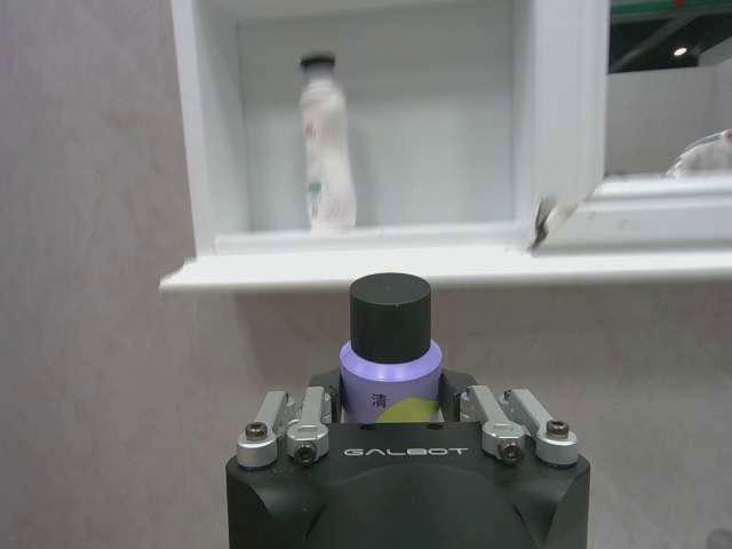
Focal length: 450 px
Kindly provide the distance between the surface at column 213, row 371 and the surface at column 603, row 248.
40.5 centimeters
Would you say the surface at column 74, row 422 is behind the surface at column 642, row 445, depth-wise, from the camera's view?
Yes
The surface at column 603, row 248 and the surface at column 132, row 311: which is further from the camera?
The surface at column 132, row 311
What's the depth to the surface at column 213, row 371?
49.7 centimeters
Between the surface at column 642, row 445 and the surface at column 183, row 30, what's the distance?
57.6 centimeters
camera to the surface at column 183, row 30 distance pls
35.1 centimeters
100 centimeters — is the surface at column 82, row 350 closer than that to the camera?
Yes
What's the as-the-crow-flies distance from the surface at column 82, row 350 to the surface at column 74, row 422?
9.3 centimeters
